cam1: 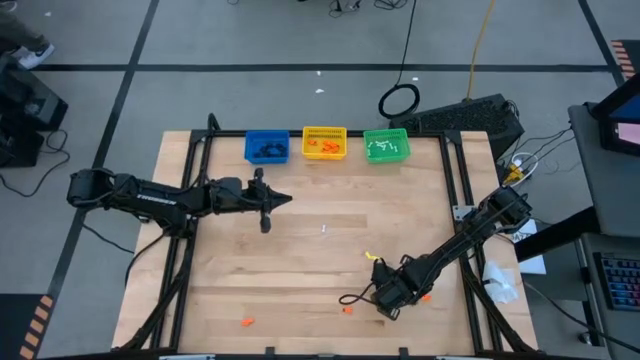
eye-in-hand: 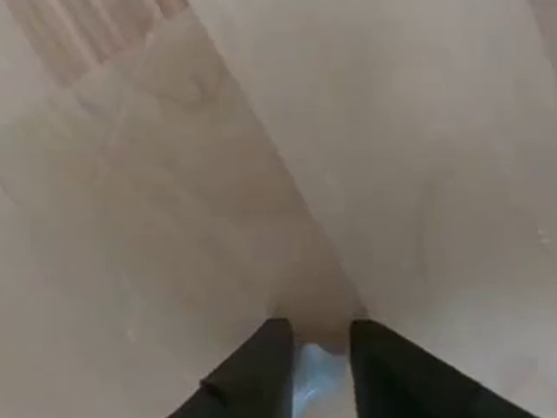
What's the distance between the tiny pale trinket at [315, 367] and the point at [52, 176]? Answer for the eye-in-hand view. 6.0 cm
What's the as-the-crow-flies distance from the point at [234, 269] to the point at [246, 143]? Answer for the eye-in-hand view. 2.3 cm
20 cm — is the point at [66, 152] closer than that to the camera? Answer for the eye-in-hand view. Yes
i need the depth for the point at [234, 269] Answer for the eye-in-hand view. 9.9 cm
